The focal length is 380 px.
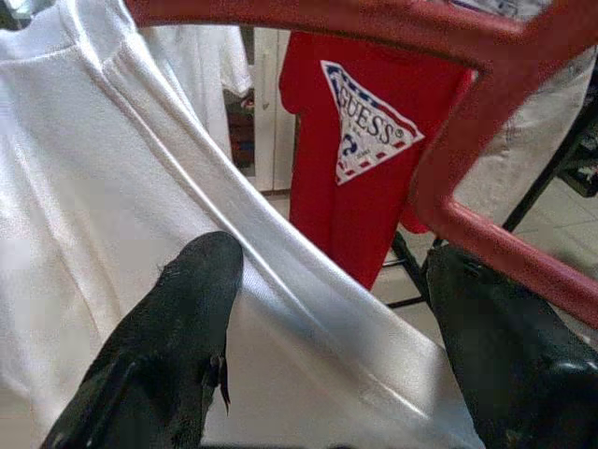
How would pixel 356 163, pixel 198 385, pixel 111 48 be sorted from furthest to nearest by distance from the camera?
pixel 356 163
pixel 111 48
pixel 198 385

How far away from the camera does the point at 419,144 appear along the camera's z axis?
0.580m

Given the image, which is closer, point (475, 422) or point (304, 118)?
point (475, 422)

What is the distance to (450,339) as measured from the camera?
0.281ft

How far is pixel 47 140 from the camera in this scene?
133mm

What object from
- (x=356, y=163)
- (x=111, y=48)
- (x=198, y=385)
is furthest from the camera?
(x=356, y=163)

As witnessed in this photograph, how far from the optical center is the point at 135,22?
0.320 feet

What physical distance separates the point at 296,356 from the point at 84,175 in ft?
0.292

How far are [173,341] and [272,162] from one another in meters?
1.107

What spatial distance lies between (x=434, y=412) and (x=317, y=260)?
0.045 meters

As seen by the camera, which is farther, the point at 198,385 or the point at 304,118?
the point at 304,118

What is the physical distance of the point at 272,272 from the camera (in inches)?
3.97

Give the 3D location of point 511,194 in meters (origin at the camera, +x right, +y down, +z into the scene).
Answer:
(0.396, -0.057, 0.722)

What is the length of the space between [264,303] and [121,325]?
0.144 ft

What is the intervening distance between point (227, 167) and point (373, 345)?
5.9 centimetres

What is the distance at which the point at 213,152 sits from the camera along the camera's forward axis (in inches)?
3.94

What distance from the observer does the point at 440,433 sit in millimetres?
90

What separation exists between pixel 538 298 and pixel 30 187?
0.169 m

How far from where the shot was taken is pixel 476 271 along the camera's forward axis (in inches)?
3.19

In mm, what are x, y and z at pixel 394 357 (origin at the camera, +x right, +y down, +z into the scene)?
(23, 33, 94)

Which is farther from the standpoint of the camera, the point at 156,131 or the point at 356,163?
the point at 356,163

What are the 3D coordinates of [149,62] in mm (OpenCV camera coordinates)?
(-40, -43, 101)

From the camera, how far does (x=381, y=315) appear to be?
0.096 meters
